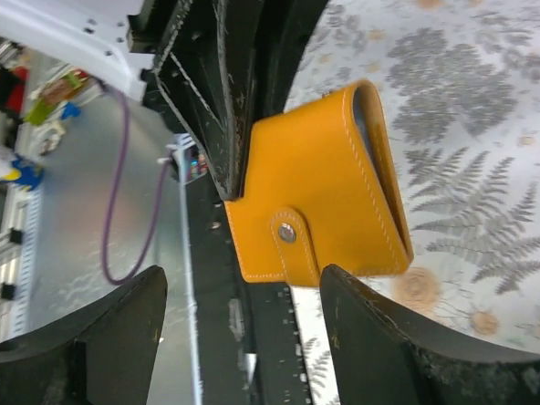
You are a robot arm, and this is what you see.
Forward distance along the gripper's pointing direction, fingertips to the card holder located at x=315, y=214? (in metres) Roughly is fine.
Looks like 0.03 metres.
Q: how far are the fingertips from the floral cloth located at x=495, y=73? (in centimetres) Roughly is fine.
I'd put it at 36 centimetres.
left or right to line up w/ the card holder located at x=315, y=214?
Right, as far as I can tell.
